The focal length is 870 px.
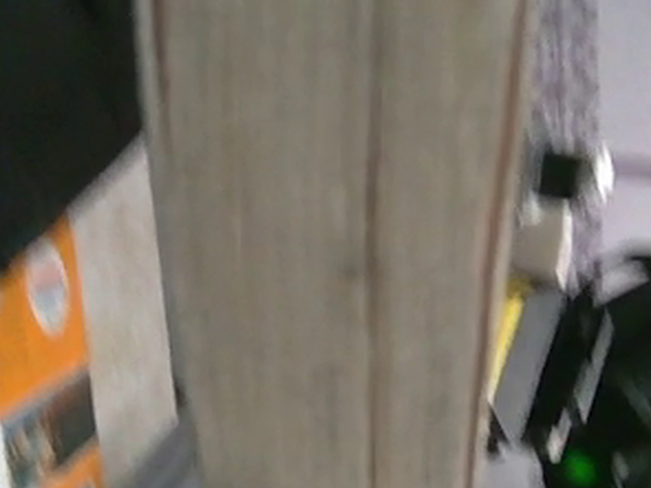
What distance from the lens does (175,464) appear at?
0.716 metres

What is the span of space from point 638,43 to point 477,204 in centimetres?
75.2

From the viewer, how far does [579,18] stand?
740 mm

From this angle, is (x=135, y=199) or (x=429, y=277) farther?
(x=135, y=199)

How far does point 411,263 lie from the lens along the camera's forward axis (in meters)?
0.049

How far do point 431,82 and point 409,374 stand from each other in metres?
0.016

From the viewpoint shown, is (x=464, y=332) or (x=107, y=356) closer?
(x=464, y=332)

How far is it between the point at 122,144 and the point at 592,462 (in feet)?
0.858

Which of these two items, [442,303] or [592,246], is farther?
[592,246]

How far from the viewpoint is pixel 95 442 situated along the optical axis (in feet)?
1.815

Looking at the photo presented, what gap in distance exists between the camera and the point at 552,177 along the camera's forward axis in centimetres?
33.9

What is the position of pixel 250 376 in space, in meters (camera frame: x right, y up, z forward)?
(-0.004, -0.008, 0.050)

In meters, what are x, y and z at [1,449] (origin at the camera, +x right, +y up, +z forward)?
(-0.159, -0.101, 0.422)

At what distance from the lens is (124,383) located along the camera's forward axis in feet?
2.047

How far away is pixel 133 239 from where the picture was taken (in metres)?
0.659

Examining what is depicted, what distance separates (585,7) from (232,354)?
751mm

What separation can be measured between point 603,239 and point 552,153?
45.4cm

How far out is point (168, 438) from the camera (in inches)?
27.90

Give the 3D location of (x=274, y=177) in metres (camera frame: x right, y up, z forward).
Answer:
(-0.003, 0.004, 0.048)

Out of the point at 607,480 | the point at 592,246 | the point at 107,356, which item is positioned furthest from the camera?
the point at 592,246

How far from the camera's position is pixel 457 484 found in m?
0.051

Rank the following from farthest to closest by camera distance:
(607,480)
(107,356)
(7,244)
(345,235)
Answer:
(107,356) → (607,480) → (7,244) → (345,235)
